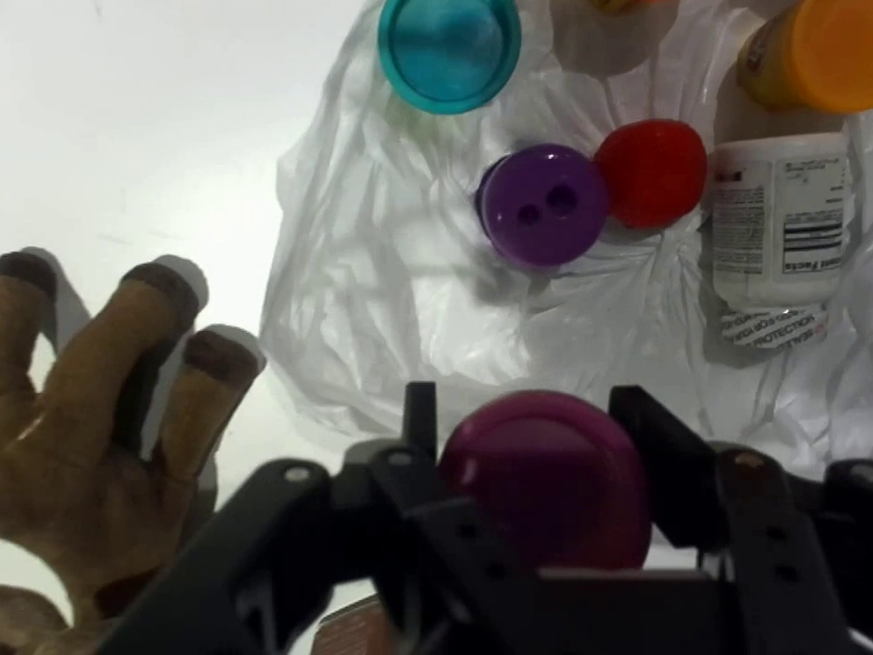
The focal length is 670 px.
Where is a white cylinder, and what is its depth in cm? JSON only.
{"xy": [780, 176], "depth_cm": 25.1}
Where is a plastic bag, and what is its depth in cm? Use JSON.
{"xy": [396, 301], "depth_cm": 29.1}
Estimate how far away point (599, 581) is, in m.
0.095
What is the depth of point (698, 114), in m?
0.285
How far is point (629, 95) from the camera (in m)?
0.283
